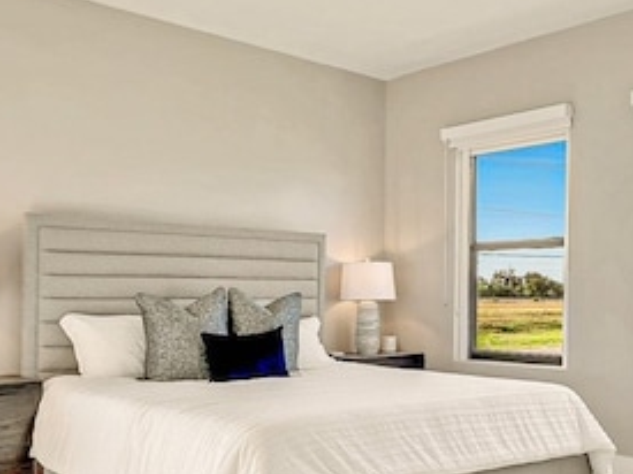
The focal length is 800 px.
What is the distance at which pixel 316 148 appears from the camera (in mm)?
5895

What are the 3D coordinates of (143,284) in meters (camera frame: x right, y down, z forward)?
(-1.00, 0.29, 4.82)

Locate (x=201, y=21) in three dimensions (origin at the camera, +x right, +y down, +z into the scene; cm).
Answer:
(-69, -132, 518)

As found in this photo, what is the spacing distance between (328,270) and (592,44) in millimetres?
2365

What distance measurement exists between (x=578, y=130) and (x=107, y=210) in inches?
114

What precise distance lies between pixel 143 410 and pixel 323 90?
332cm

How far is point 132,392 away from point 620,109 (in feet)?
10.5

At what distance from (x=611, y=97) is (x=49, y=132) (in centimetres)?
326

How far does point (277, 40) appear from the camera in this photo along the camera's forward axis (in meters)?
5.51

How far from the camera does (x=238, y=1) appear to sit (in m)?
4.80

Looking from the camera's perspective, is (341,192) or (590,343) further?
(341,192)

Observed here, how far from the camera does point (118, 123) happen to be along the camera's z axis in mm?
4956

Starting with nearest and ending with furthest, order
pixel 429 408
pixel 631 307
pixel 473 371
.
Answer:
pixel 429 408
pixel 631 307
pixel 473 371

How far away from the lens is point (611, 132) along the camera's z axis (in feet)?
15.7

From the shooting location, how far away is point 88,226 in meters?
4.64

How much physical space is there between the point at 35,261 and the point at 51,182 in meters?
0.49

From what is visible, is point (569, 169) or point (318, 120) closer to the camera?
point (569, 169)

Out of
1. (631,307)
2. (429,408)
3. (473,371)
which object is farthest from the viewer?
(473,371)

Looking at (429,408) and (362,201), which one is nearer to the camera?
(429,408)

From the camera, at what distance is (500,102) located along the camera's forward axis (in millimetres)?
5461

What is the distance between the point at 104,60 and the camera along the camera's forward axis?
4917 millimetres

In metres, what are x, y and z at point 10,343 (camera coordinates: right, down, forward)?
(-1.64, 0.59, 4.47)

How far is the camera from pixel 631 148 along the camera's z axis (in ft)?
15.3
